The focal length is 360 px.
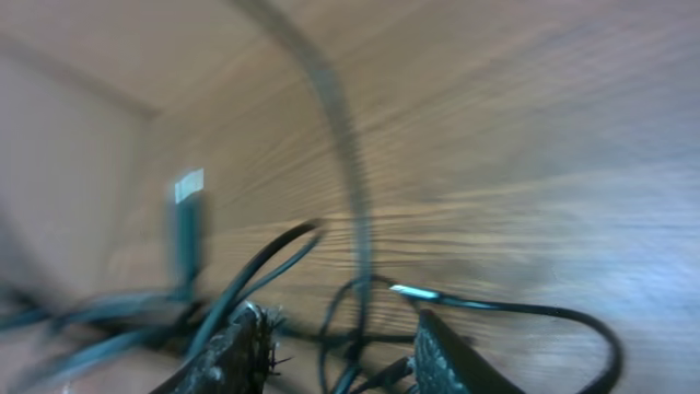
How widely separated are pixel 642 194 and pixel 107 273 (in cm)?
103.0

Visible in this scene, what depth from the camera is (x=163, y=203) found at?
737 mm

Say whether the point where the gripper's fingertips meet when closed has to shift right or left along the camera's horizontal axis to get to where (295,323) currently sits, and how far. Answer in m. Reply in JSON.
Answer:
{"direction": "left", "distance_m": 0.052}

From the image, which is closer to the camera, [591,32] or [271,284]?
[591,32]

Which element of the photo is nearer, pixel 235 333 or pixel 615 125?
pixel 235 333

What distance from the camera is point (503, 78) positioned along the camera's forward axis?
11.11 inches

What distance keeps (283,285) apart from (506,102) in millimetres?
283

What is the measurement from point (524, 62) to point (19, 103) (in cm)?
103.9

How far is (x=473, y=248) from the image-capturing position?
0.845ft

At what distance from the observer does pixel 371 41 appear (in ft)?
1.358

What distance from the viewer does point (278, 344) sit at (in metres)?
0.369

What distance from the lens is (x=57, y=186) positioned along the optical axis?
0.836 m

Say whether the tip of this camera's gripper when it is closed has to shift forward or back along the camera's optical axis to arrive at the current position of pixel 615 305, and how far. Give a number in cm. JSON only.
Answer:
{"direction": "forward", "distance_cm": 9.9}

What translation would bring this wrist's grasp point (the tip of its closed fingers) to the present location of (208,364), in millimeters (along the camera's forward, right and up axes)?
(-32, -24, 5)

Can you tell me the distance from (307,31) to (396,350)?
1.491 ft

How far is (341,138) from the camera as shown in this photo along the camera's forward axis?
39.8 centimetres

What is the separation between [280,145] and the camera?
0.484 metres

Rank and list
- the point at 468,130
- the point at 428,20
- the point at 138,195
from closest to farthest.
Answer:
the point at 468,130 < the point at 428,20 < the point at 138,195

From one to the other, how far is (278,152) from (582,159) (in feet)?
1.168

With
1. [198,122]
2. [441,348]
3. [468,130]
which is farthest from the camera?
[198,122]

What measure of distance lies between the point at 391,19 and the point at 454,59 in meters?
0.121

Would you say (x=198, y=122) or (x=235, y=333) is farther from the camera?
(x=198, y=122)

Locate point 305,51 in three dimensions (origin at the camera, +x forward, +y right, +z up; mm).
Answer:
(514, -60, 208)

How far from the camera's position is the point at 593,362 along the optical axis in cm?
19.3

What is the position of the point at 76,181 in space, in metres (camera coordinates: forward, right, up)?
(0.865, -0.667, 0.035)

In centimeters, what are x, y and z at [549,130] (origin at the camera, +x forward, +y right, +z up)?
(24.5, 14.1, 4.5)

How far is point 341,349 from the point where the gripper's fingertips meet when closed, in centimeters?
23.9
